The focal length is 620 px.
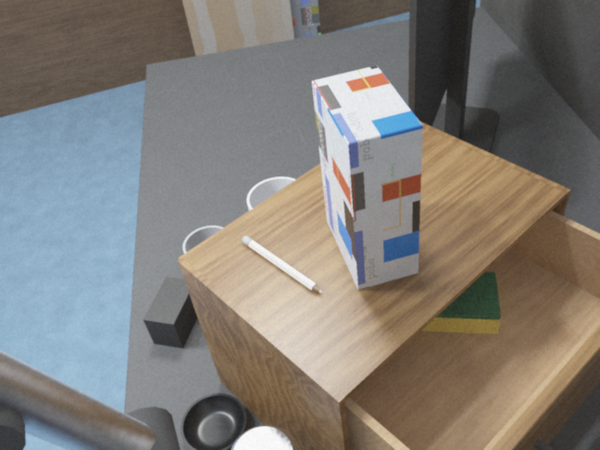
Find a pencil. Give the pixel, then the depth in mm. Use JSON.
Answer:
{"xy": [280, 264], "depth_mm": 615}

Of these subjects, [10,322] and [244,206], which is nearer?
[244,206]

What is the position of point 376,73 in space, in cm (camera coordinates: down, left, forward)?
(-13.3, -6.6, 54.3)

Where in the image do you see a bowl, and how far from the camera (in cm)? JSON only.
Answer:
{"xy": [213, 422], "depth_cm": 75.3}

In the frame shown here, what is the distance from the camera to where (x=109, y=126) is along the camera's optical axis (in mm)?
2702

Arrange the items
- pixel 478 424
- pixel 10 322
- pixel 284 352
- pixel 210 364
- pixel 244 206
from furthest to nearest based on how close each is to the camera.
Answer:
pixel 10 322
pixel 244 206
pixel 210 364
pixel 478 424
pixel 284 352

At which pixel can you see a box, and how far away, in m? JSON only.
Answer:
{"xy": [370, 174], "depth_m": 0.498}

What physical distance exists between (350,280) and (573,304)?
26.6cm

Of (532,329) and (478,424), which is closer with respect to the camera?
(478,424)

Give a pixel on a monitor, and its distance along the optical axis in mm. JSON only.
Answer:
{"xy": [445, 69], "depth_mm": 970}

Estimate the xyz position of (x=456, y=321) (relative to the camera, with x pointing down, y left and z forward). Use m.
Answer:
(0.102, -0.165, 0.656)

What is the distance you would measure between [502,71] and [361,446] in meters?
0.94

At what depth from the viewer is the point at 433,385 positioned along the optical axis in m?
0.63

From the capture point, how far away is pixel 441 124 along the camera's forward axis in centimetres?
113.2

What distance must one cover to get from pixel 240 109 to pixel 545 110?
1.924ft

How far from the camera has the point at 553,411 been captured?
515 mm

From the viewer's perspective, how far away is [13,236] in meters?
2.24

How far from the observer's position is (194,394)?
789 millimetres

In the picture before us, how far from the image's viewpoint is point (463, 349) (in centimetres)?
65.5

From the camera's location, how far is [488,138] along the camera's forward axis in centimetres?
108.8

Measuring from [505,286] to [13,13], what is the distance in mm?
2551
